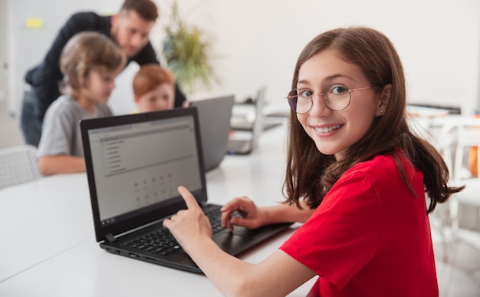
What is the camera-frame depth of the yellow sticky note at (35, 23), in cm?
412.1
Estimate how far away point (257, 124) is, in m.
2.469
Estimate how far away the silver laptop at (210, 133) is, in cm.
197.8
